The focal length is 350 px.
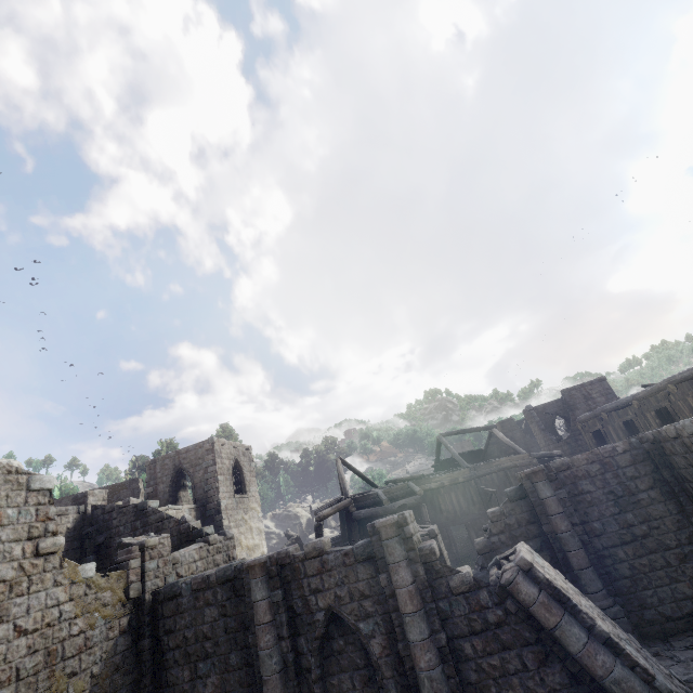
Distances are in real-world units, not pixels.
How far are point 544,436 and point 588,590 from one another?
24380 millimetres

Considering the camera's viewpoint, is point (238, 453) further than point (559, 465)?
Yes

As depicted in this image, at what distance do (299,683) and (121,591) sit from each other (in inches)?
268

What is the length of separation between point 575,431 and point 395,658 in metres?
27.9

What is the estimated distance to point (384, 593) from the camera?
10.4 m

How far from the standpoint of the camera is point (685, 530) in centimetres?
1238

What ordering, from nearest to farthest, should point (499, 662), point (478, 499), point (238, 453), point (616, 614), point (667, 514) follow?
point (499, 662), point (616, 614), point (667, 514), point (478, 499), point (238, 453)

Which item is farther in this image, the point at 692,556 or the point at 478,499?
the point at 478,499

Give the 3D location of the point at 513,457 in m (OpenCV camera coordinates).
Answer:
(12.39, 8.22, 25.67)

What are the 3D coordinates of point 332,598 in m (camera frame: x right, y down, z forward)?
(-0.42, 7.81, 10.75)

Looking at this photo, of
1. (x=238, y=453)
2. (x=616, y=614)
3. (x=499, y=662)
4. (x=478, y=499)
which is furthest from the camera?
(x=238, y=453)

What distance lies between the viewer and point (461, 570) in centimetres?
1020

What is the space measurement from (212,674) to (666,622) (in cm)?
1522

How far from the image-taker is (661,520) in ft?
41.6

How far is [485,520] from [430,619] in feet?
54.4

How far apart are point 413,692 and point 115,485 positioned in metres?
30.4

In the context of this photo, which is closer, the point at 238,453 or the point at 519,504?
the point at 519,504

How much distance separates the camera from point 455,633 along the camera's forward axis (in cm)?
952

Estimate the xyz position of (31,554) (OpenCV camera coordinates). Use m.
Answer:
(-9.25, 6.13, 10.19)

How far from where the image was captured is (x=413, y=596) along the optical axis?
9680 millimetres

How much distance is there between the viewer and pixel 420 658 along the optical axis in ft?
29.9

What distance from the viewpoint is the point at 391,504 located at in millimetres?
22266

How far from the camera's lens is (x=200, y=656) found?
1141 cm
